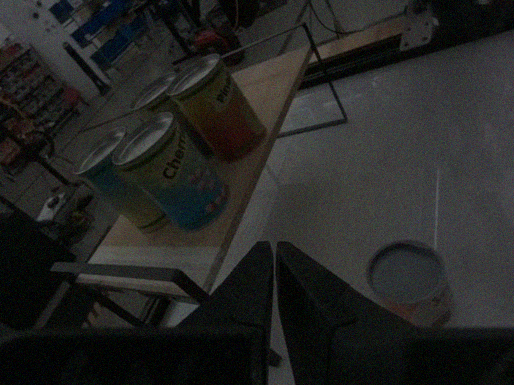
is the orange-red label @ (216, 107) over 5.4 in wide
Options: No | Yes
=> No
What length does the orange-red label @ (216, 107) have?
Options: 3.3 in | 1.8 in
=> 3.3 in
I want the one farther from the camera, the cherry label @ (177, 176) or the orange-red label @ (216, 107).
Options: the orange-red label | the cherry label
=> the orange-red label
